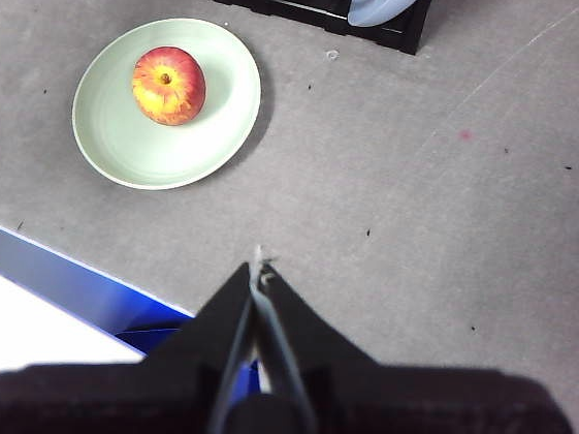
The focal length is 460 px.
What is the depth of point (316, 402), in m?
0.066
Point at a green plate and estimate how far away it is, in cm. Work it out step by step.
Location: (143, 154)
Opposite edges: (73, 103), (259, 103)
Apparent size = 259 - 73 = 186 px
True size ≈ 19.5 cm
Distance = focal length · true size / apparent size = 460 · 19.5 / 186 = 48.2 cm
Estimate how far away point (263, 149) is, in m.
0.468
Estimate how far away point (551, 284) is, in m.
0.387
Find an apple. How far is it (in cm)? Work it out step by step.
Location: (167, 80)
Opposite edges: (168, 47), (168, 124)
Apparent size = 124 - 47 = 77 px
True size ≈ 7.3 cm
Distance = focal length · true size / apparent size = 460 · 7.3 / 77 = 43.6 cm
